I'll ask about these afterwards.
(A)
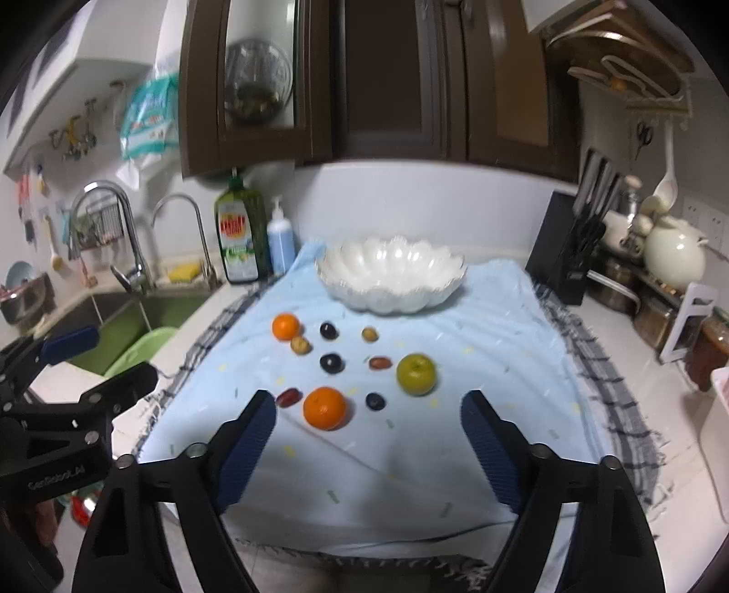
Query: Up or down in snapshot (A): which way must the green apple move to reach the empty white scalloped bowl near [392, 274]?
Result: up
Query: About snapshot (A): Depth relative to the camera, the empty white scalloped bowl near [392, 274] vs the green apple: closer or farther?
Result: farther
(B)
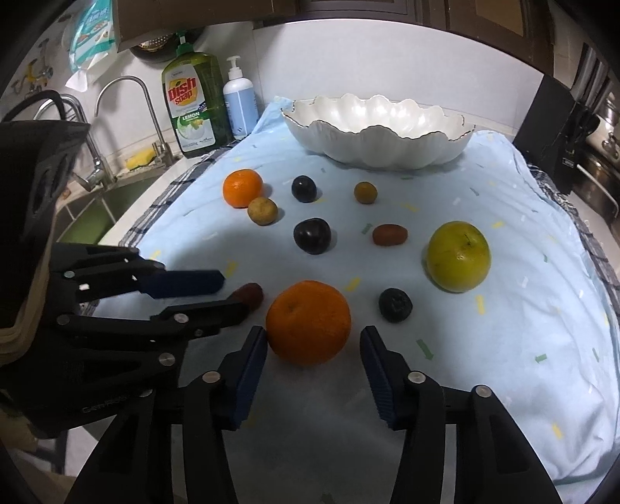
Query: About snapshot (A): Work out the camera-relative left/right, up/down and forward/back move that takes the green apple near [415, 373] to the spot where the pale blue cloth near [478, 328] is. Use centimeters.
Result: right by 12.8 centimeters, up by 4.0 centimeters, forward by 12.9 centimeters
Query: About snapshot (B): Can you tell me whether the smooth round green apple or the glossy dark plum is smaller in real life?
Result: the glossy dark plum
